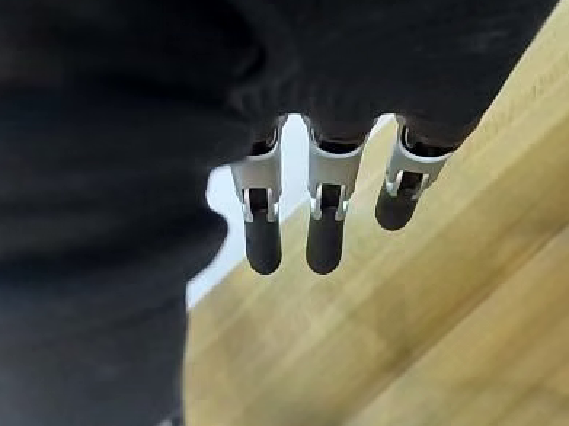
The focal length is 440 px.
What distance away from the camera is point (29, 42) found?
37mm

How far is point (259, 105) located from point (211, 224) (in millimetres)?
18

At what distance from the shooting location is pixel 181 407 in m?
0.067

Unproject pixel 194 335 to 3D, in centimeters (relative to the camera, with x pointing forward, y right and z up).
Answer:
(12.7, -2.7, -3.6)

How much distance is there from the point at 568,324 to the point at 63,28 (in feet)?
0.397

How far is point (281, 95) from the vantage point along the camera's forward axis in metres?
0.064

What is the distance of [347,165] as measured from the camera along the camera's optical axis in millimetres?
110

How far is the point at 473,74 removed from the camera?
6.8cm

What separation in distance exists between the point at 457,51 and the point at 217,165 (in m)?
0.035

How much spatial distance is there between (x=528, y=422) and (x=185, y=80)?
4.09 inches

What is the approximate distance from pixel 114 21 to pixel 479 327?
0.118 m

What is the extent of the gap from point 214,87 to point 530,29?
0.043m

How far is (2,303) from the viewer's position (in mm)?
44

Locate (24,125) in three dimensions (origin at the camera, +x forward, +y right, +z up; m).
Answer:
(0.039, -0.022, 0.007)

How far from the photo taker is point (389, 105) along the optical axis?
0.240ft

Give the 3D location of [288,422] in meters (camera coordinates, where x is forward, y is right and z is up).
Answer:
(0.129, 0.001, -0.065)

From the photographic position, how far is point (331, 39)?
0.186ft

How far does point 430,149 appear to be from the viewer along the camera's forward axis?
0.104 meters

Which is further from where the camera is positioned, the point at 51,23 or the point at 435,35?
the point at 435,35
